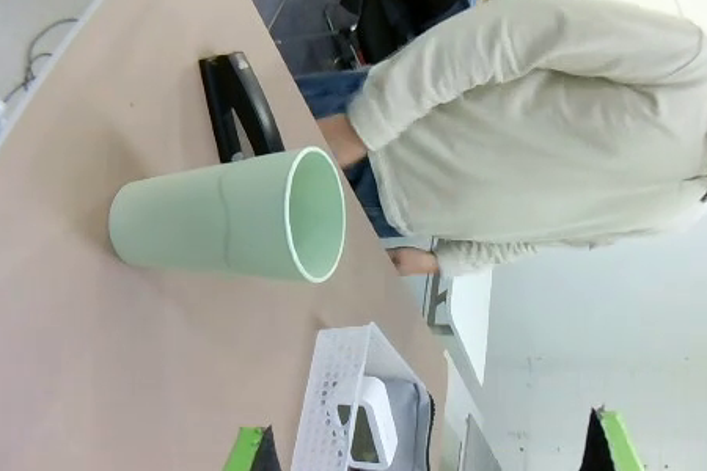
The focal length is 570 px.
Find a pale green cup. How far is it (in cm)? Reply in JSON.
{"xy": [264, 215], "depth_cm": 32.6}
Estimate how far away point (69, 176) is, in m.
0.343
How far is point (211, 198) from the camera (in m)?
0.342
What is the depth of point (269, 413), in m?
0.602
